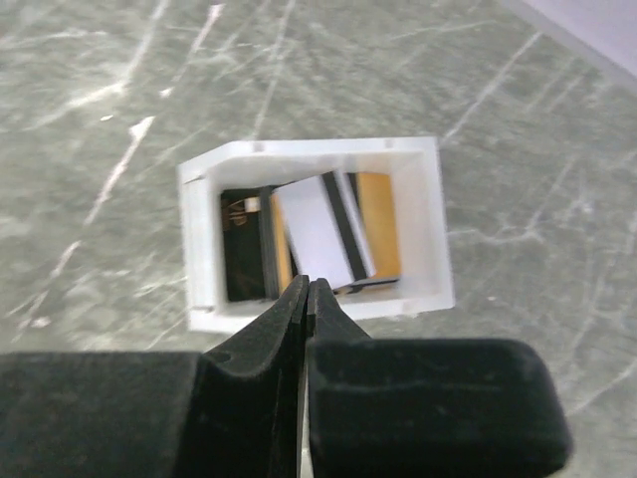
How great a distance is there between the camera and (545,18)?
399mm

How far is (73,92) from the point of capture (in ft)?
1.000

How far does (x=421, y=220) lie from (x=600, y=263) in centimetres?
23.0

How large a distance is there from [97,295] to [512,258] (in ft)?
1.172

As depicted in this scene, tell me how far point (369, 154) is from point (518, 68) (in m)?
0.229

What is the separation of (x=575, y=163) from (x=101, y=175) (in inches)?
17.19

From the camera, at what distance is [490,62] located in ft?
1.250

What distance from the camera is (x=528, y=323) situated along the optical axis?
364 mm

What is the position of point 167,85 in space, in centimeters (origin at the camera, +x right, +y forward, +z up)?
(-13.0, 31.9, 12.4)

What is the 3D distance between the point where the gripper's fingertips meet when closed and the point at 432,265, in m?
0.145

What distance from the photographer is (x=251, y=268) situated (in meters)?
0.306

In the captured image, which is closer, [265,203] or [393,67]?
[265,203]

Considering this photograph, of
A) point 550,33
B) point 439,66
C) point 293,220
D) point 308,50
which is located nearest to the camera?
point 293,220

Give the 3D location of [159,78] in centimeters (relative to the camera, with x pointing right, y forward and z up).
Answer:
(-13.6, 31.9, 13.0)

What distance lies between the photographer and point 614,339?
0.381m

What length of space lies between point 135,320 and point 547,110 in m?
0.425

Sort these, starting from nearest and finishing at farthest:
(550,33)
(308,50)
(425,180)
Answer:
(425,180) < (308,50) < (550,33)

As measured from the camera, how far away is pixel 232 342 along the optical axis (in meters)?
0.085

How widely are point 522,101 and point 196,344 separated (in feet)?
1.232

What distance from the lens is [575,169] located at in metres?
0.389

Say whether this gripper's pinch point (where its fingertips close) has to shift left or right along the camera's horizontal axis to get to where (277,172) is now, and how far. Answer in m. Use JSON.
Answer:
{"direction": "left", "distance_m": 0.033}

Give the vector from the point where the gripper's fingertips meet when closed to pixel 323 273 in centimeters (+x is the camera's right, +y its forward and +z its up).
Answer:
(0.2, 15.0, -1.1)

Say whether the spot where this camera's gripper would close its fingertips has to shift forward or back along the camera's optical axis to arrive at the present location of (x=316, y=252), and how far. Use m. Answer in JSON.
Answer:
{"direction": "forward", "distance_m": 0.151}

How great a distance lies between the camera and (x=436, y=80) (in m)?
0.368

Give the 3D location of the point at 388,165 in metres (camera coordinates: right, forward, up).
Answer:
(0.049, 0.304, 0.055)

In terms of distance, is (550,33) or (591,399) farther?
(550,33)

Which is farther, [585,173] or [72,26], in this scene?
[585,173]
